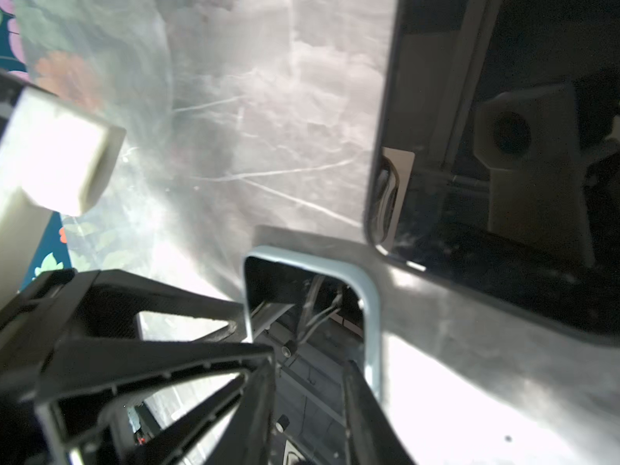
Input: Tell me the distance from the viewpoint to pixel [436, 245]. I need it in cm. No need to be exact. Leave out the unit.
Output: 9
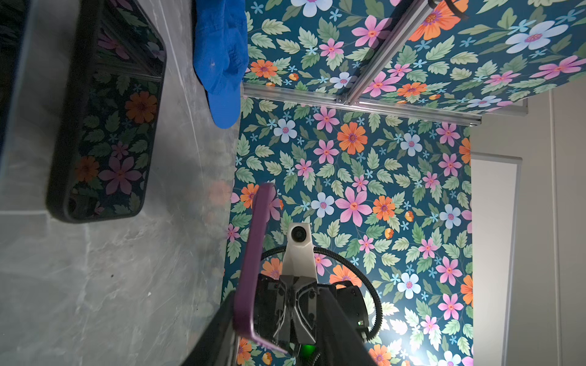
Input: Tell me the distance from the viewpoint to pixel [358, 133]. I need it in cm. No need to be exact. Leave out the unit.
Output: 79
